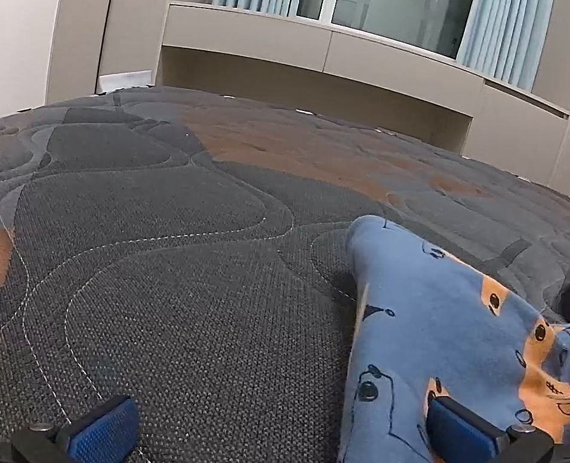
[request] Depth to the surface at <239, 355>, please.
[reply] From where the picture was taken, the surface at <239, 355> is about 19.7 cm away.
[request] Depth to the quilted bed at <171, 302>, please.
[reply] From where the picture was taken, the quilted bed at <171, 302> is about 23.1 cm away.
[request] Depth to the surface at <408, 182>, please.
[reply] From where the picture was taken, the surface at <408, 182> is about 70.8 cm away.
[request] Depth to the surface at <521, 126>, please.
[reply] From where the picture was taken, the surface at <521, 126> is about 178.5 cm away.
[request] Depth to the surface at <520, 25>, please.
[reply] From where the picture was taken, the surface at <520, 25> is about 201.0 cm away.
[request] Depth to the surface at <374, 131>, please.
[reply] From where the picture was taken, the surface at <374, 131> is about 133.8 cm away.
